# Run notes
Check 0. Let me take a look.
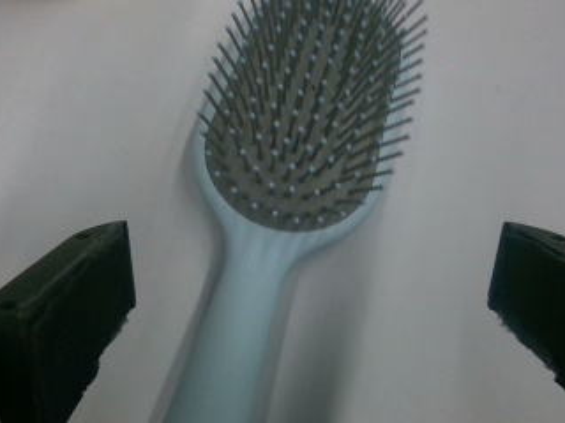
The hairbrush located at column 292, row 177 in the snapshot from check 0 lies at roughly 13.0 cm from the camera.
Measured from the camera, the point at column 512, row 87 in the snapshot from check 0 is 17.8 cm away.
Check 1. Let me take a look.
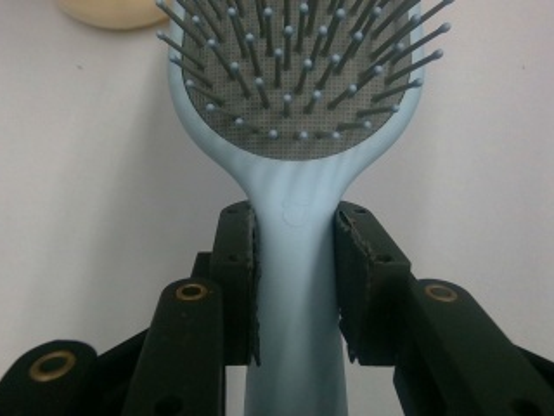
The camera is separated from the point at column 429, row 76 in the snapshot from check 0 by 17.6 cm.
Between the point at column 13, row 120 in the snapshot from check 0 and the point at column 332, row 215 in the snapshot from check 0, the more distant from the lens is the point at column 13, row 120 in the snapshot from check 0.
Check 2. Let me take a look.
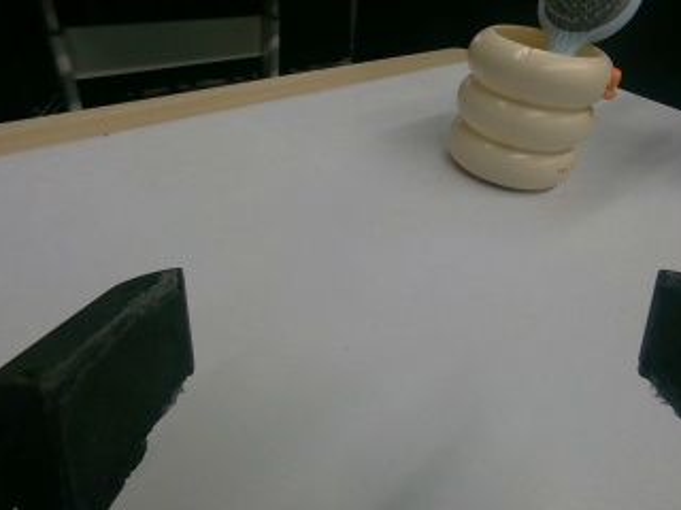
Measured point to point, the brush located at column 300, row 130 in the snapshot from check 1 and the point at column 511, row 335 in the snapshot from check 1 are 15.0 cm apart.
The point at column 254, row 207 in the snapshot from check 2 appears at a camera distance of 29.6 cm.
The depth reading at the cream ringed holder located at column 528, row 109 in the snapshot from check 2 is 30.6 cm.
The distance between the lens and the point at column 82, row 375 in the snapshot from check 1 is 5.5 cm.
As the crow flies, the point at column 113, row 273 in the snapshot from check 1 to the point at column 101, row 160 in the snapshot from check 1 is 6.1 cm.
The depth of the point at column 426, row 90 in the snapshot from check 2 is 51.0 cm.
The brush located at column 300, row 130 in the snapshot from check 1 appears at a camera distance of 9.5 cm.
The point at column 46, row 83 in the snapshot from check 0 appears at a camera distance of 15.8 cm.
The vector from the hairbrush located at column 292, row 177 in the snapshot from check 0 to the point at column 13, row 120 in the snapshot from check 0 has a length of 11.7 cm.
